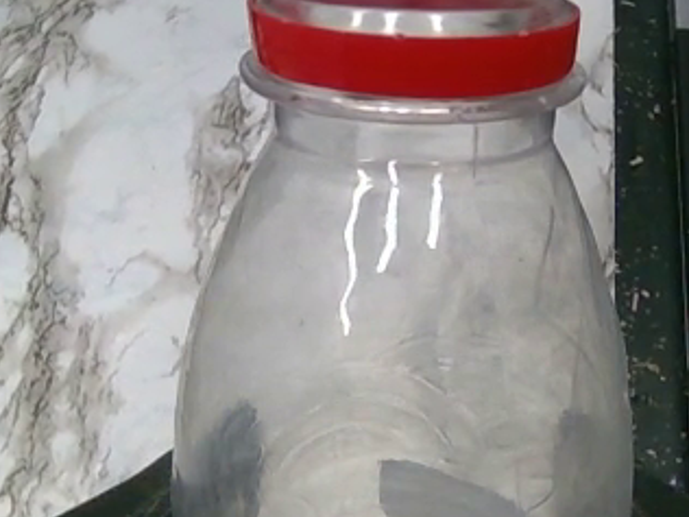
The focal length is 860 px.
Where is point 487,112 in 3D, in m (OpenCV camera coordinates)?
(0.012, -0.012, 0.073)

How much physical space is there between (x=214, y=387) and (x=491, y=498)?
1.20 inches

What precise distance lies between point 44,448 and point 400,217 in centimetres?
33.8

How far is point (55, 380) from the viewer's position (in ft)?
1.294

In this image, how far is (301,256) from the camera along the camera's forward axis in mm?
81

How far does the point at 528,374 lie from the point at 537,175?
1.9cm

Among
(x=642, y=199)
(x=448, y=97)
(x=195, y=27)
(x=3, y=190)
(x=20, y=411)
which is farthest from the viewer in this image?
(x=195, y=27)

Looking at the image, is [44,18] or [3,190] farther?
[44,18]

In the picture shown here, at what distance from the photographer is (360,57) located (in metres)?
0.071

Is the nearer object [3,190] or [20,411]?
[20,411]

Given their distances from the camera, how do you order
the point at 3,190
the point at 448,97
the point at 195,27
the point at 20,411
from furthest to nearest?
the point at 195,27
the point at 3,190
the point at 20,411
the point at 448,97

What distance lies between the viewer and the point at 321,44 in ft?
0.238

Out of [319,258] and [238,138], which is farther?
[238,138]

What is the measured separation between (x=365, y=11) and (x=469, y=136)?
0.53 inches

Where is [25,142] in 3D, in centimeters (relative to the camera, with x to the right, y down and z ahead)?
(-16.7, -6.0, 47.9)

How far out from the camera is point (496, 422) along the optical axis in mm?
79

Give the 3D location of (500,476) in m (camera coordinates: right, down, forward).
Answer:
(0.015, 0.021, 0.079)

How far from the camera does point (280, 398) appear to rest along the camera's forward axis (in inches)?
3.24

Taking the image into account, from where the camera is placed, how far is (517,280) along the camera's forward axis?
7.9cm

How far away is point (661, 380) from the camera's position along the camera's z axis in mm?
367

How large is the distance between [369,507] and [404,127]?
35mm

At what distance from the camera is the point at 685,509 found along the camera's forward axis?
0.095 meters

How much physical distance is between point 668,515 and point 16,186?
1.400ft
